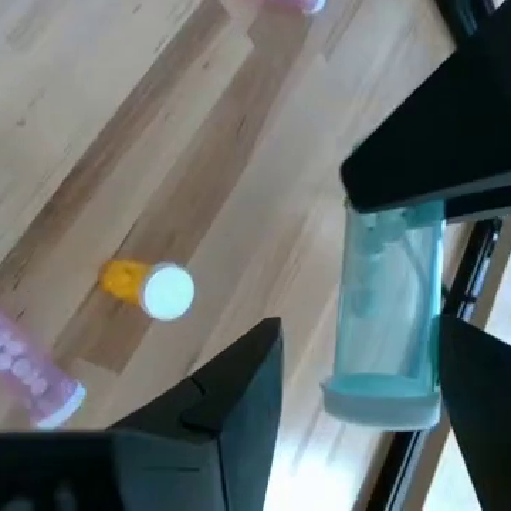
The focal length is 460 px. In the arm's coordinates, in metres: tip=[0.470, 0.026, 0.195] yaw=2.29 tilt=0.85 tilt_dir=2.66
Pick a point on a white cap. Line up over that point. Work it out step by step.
White cap: at (166, 293)
Going straight down, the gripper lands at: (352, 330)
Gap right in the image ≈ 0.022 m (measured in the arm's xy plane; from this camera angle, the point appears left of the landing spot)
Gap up in the image ≈ -0.010 m (measured in the arm's xy plane; from this camera angle, the point appears above the landing spot)
Image right, in the arm's axes = (cos(yaw), sin(yaw)) = (cos(2.29), sin(2.29)) = (-0.659, 0.752)
Image up, in the arm's axes = (-sin(yaw), cos(yaw)) = (-0.752, -0.659)
Move = gap right · image right + gap up · image up = 0.022 · (-0.659, 0.752) + (-0.010) · (-0.752, -0.659) = (-0.007, 0.023) m
Target = tip + move = (0.470, 0.026) + (-0.007, 0.023) = (0.463, 0.049) m
Length of the move = √((-0.007)² + 0.023²) = 0.024 m
Lined up before the move (within 0.02 m)? 0.024 ≥ 0.02, so no
